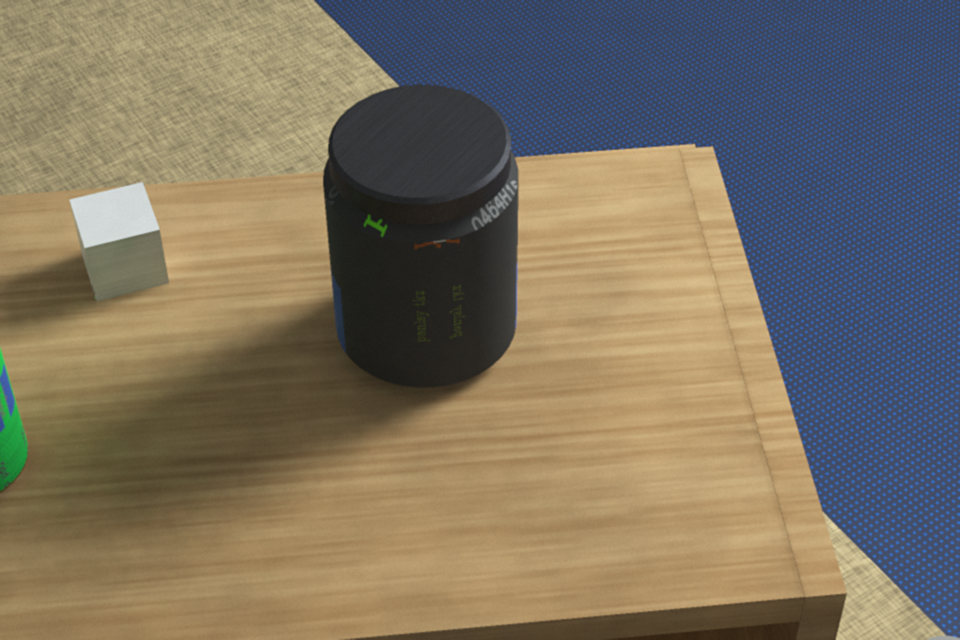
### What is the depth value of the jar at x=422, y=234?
0.744 meters, roughly.

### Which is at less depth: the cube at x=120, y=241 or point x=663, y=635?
That would be the cube at x=120, y=241.

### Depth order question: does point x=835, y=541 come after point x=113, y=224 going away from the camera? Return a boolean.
True

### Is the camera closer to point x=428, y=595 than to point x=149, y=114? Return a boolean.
True

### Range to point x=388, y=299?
I'd say 0.771 meters.

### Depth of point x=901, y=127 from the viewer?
Roughly 2.685 meters from the viewpoint.

